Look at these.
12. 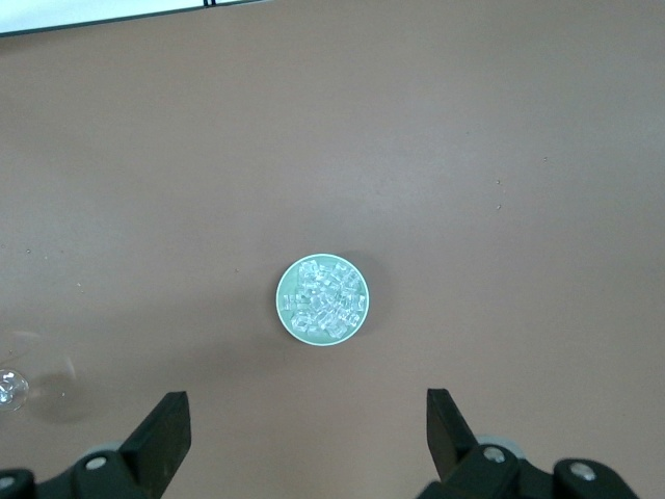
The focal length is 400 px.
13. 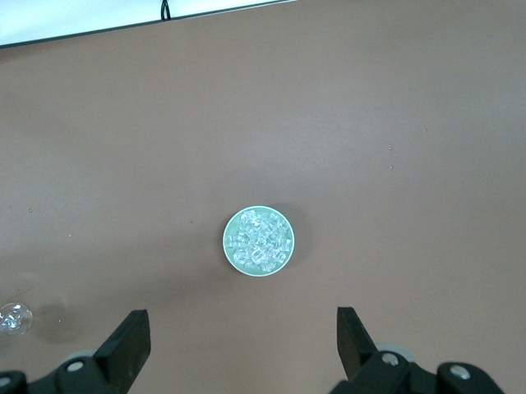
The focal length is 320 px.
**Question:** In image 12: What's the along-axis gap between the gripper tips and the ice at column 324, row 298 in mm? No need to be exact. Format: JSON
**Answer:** {"value_mm": 423}

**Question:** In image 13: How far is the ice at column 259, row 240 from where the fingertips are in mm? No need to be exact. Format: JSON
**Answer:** {"value_mm": 444}

